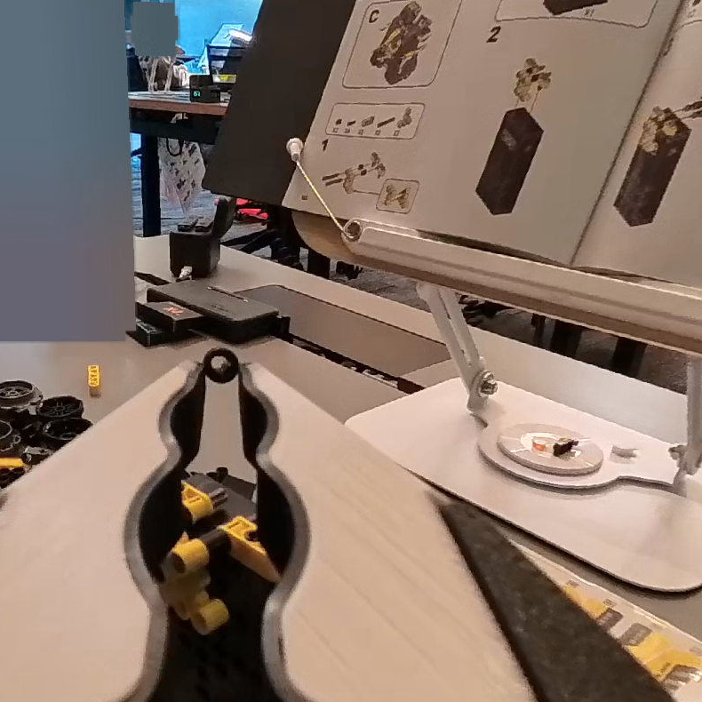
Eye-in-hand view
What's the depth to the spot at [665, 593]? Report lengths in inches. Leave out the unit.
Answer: 14.3
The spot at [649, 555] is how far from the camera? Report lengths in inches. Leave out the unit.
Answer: 15.2
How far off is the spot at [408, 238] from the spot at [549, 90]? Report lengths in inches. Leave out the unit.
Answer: 3.4
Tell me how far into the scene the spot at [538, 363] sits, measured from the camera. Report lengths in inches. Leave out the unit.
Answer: 25.6
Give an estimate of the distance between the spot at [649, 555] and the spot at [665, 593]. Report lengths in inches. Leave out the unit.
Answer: 1.0
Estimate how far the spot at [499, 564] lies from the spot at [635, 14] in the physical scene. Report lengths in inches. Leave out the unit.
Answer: 12.9
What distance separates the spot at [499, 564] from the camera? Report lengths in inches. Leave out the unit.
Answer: 3.5
